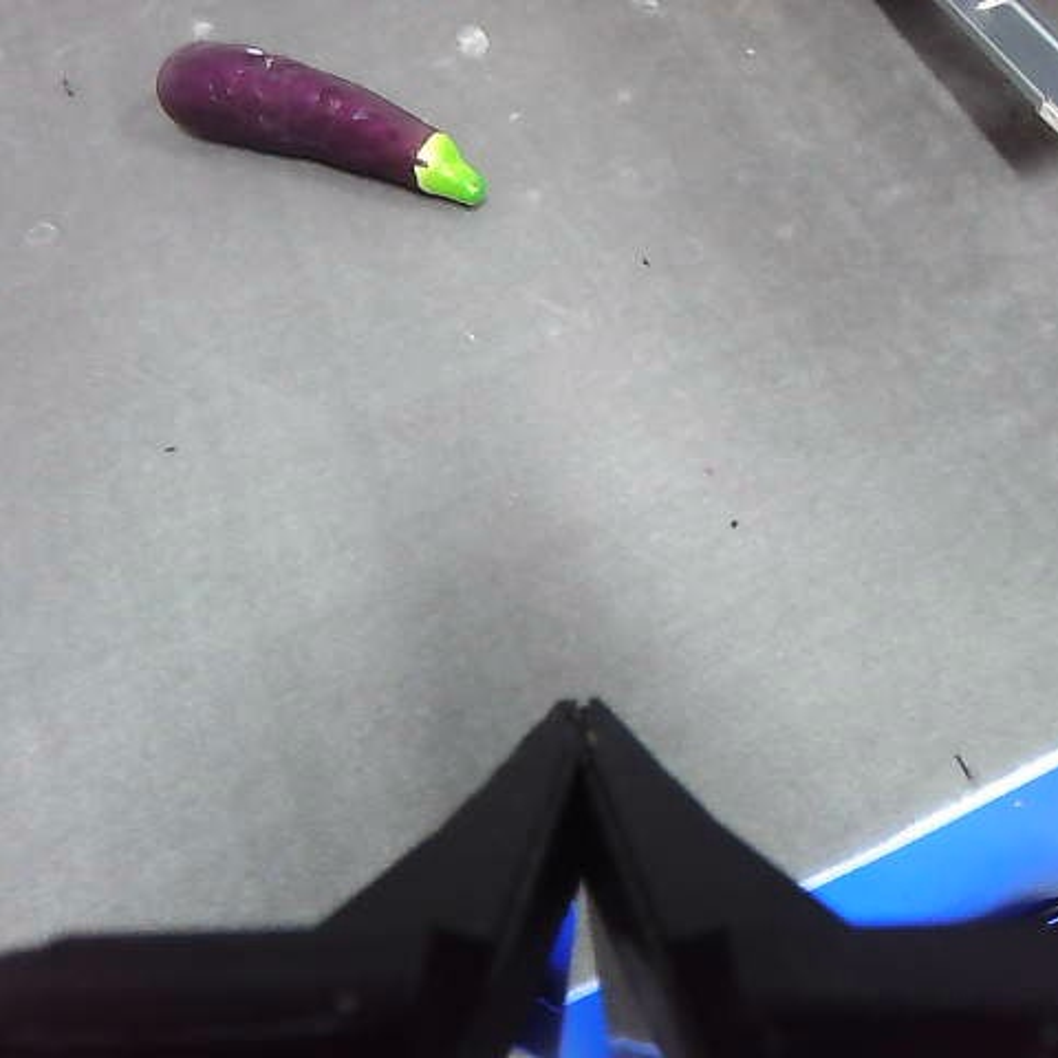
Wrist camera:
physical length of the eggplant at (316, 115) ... 15 cm
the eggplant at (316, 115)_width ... 4 cm
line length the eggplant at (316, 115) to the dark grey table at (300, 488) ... 18 cm
